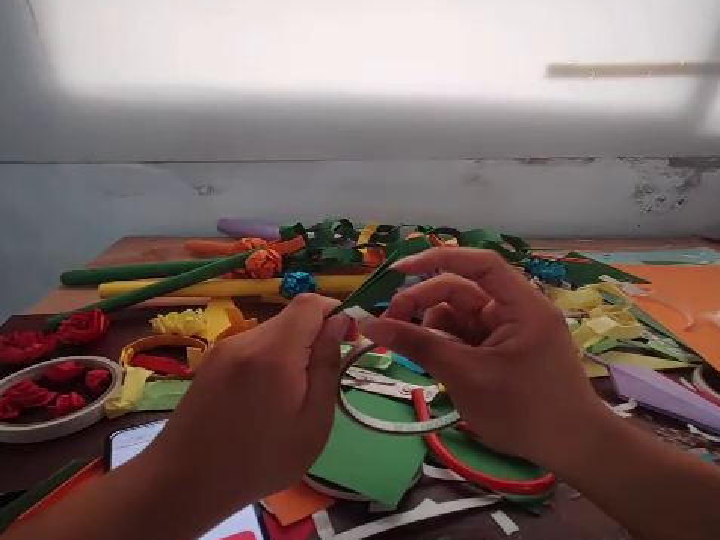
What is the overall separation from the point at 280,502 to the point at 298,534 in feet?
0.072

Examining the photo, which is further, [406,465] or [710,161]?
[710,161]

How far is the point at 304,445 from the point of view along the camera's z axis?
0.701 feet

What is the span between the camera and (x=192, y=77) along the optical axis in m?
0.621

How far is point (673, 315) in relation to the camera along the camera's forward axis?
1.621 ft

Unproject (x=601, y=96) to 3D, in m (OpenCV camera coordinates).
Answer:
(0.355, -0.338, 0.659)

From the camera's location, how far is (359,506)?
28.6cm

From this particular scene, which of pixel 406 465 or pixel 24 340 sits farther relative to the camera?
pixel 24 340

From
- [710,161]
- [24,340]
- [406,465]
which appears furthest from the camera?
[710,161]

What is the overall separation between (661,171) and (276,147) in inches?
24.88

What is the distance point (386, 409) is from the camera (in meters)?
0.354

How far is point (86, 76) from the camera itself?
24.09 inches

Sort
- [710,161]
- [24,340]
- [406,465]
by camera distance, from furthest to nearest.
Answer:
[710,161] → [24,340] → [406,465]

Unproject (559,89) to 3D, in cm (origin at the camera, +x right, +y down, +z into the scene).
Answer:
(28.7, -34.6, 64.6)

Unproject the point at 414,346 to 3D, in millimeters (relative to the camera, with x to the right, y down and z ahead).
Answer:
(26, 47, 228)

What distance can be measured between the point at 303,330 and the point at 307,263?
0.322 metres

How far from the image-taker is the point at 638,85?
65.2cm

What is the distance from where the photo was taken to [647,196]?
2.580 feet

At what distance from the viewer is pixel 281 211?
2.444 feet

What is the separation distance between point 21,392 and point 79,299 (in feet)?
0.690

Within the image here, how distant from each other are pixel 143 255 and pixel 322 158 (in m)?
0.313

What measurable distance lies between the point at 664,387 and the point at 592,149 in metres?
0.527
